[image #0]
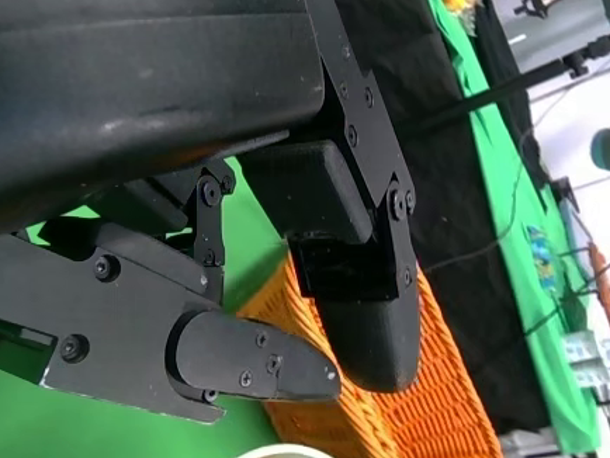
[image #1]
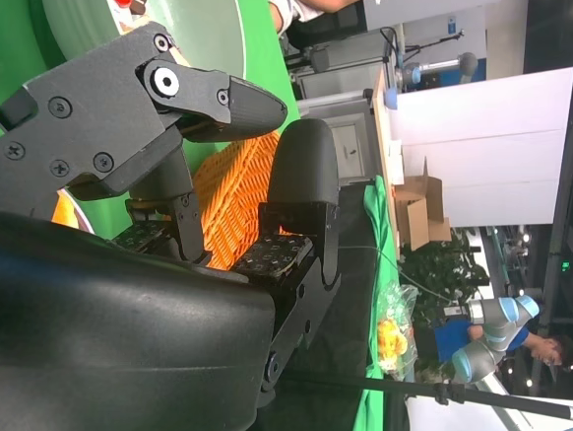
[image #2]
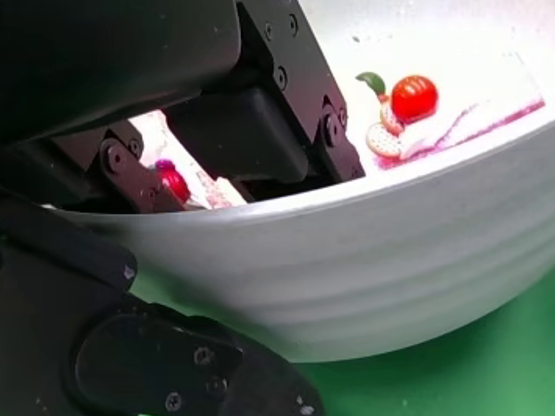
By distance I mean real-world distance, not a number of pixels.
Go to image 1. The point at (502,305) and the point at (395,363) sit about four hundred twenty-eight millimetres from each other.
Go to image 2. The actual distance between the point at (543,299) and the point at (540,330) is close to twelve millimetres.
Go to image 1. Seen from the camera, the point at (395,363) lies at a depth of one thousand eighty-seven millimetres.
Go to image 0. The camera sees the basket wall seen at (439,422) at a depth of four hundred eighty-six millimetres.
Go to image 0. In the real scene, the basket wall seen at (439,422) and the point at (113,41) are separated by four hundred eighty-six millimetres, point to point.
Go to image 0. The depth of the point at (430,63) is eight hundred ninety-one millimetres.
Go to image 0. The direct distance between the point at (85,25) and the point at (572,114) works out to two thousand forty-five millimetres.
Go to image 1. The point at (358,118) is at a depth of two thousand four hundred thirty-nine millimetres.
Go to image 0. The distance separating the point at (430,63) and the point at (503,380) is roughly five hundred eighty-four millimetres.
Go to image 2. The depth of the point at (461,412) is one hundred sixty-eight millimetres.
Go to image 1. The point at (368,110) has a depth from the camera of two thousand four hundred twenty-eight millimetres.
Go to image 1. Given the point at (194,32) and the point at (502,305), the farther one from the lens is the point at (502,305).
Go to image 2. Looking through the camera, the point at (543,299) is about one hundred eighty-nine millimetres away.
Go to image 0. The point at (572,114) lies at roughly one thousand eight hundred forty-six millimetres from the camera.
